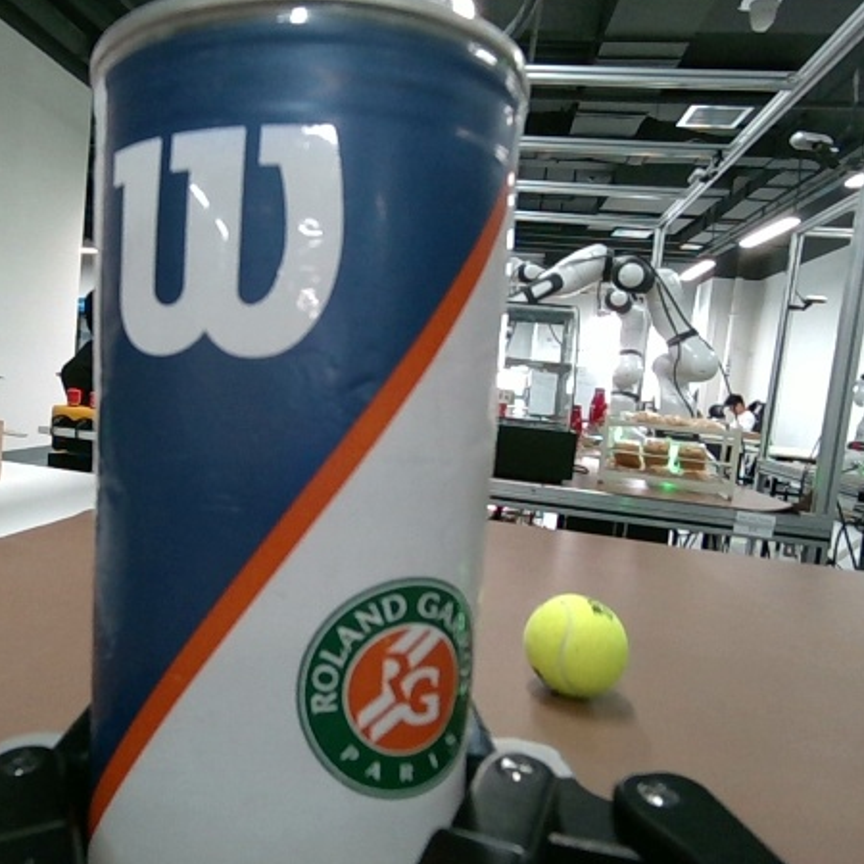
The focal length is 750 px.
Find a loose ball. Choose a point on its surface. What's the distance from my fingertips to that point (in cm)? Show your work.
Where the fingertips would meet: at (289, 723), depth ≈ 16.4 cm
Loose ball: at (575, 642), depth ≈ 48.0 cm
Forward = object depth - fingertip depth = 48.0 - 16.4 = 31.6 cm
Right of the fingertips ≈ 16.5 cm
Down from the fingertips ≈ 6.7 cm
Straight-line distance = √(forward² + right² + down²) = √(31.6² + 16.5² + 6.7²) = 36.3 cm
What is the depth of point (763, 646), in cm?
64.8
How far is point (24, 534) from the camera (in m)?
0.79
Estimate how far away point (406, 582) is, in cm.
10.2
